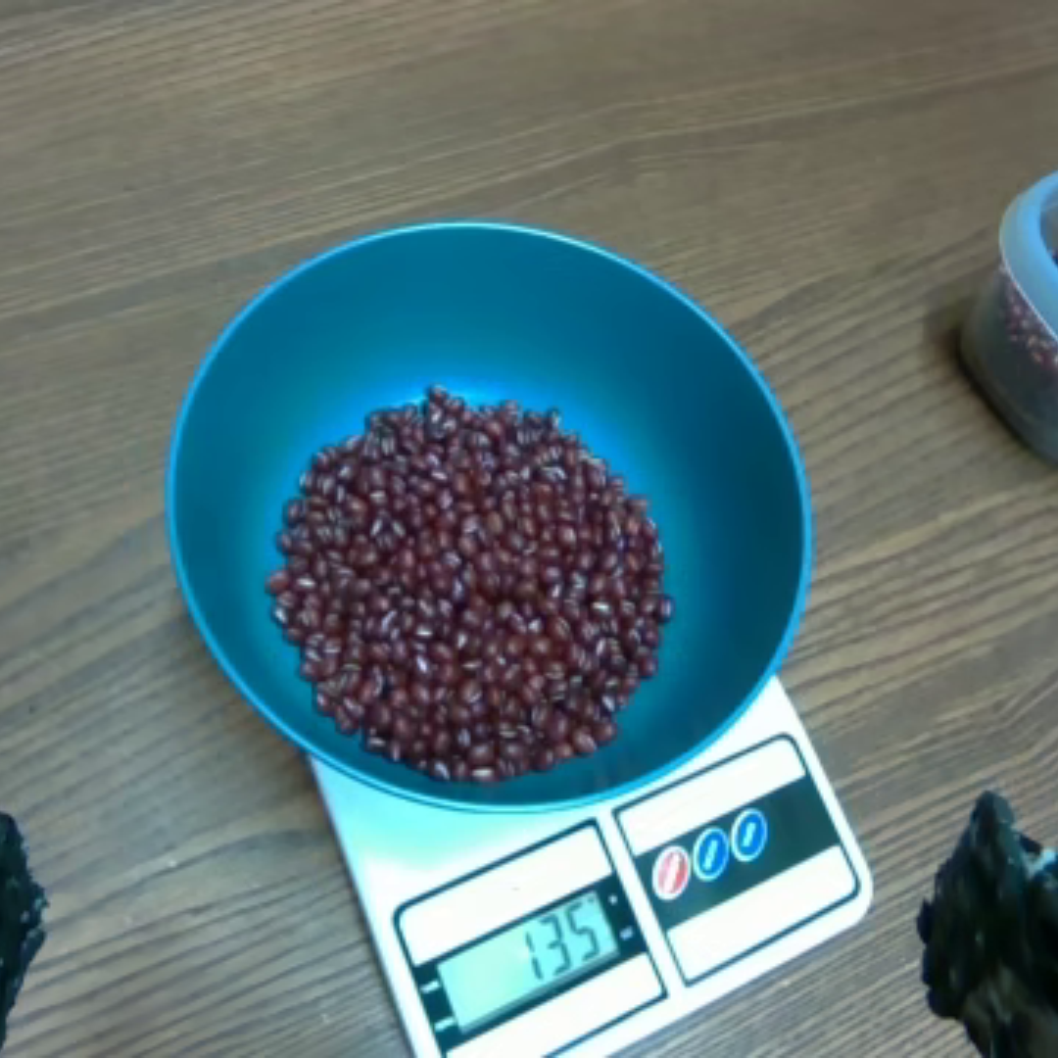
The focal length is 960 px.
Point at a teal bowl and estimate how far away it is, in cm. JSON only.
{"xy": [495, 310], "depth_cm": 30.1}
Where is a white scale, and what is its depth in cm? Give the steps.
Position in the image: (574, 924)
Endpoints: (371, 926), (853, 836)
Apparent span = √((853 − 371)² + (926 − 836)²) = 490 px
True span ≈ 15.5 cm
Depth = focal length × true span / apparent span = 960 × 15.5 / 490 = 30.4 cm
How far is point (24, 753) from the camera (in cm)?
29.7
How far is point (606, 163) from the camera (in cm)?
44.1
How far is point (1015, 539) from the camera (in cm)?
38.6
